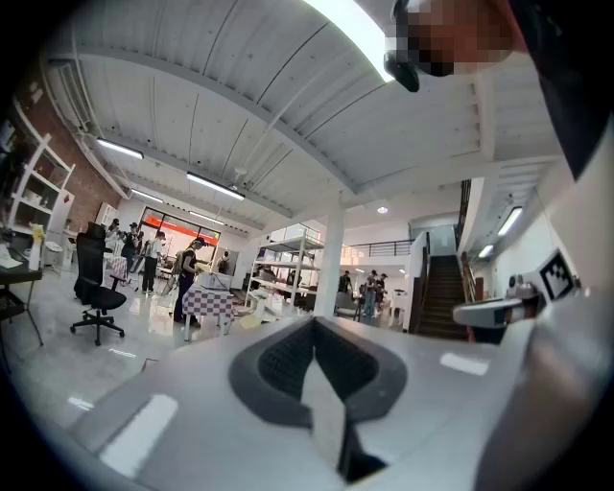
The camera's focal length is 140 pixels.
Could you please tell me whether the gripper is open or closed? The gripper appears to be closed, with its jaw tips meeting.
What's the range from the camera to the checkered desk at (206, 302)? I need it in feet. Around 5.4 ft
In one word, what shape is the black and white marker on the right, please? Square
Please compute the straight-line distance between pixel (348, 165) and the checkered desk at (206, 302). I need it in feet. Around 9.2 ft
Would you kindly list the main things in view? Gripper, office chair, tables, shelves, people, staircase, ceiling lights
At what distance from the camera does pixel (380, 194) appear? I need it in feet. Around 6.8 ft
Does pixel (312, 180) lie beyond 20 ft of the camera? No
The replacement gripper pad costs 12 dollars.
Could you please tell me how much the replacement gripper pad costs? 12 dollars
